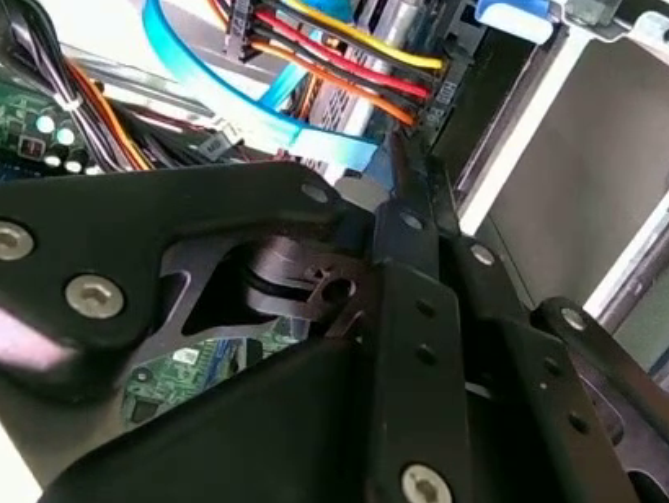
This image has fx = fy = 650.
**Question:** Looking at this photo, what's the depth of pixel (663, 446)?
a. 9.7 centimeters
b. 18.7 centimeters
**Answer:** a

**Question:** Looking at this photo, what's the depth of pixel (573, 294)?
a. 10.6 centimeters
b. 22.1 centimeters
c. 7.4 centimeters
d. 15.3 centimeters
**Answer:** b

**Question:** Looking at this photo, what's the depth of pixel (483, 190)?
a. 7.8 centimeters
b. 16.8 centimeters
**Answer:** b

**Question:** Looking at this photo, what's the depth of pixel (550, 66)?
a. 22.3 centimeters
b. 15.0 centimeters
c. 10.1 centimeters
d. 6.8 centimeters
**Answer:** b

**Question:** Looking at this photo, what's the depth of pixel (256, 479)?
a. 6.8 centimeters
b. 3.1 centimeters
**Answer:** a

